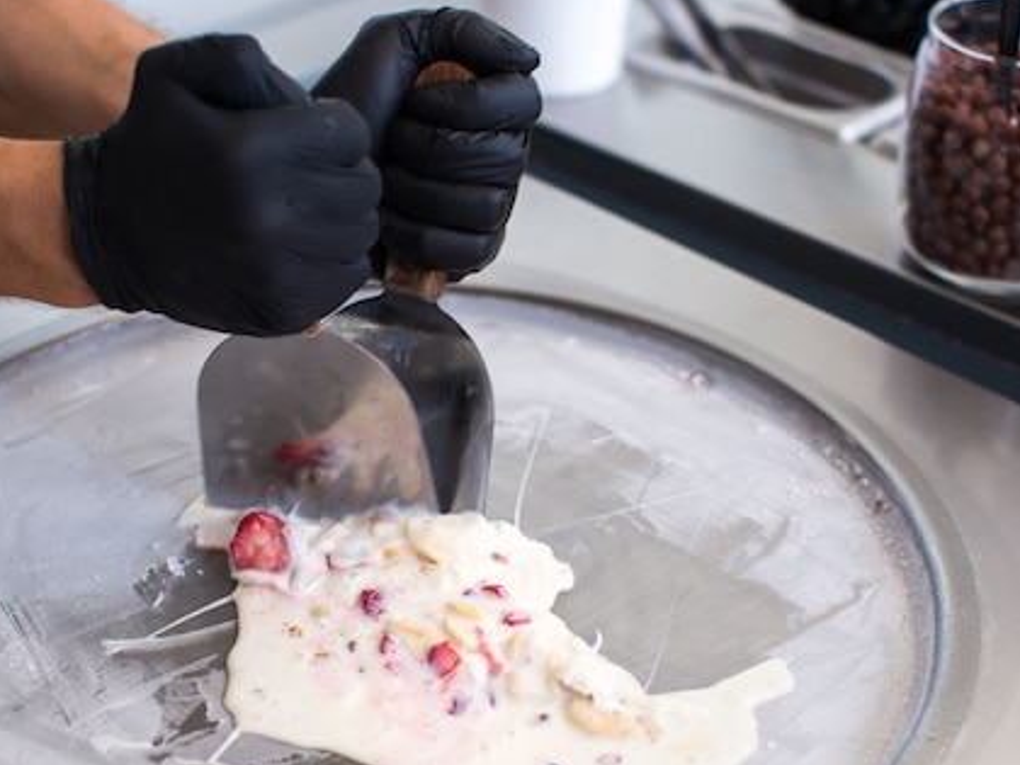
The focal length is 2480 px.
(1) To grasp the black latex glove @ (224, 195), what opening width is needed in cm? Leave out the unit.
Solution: 10.4
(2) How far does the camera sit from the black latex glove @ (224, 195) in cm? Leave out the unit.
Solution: 88.4
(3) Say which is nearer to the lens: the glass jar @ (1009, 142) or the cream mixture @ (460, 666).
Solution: cream mixture
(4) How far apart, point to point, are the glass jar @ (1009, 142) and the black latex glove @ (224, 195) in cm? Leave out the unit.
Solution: 38.5
